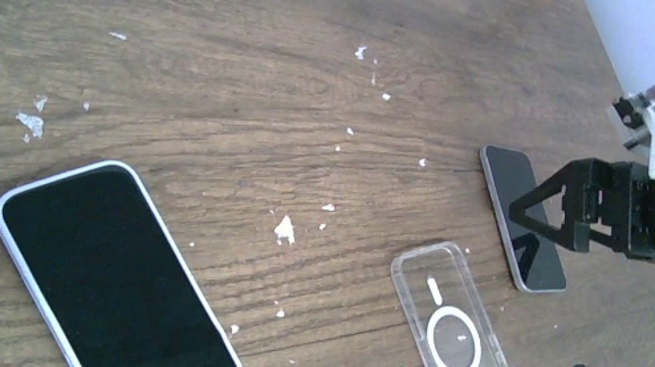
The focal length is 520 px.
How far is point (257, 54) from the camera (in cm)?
39.5
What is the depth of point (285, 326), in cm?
32.9
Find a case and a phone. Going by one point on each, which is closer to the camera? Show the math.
Case: pixel (458, 343), depth ≈ 40.4 cm
Phone: pixel (104, 270), depth ≈ 27.1 cm
Depths: 27.1 < 40.4
Closer: phone
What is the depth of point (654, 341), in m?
0.559
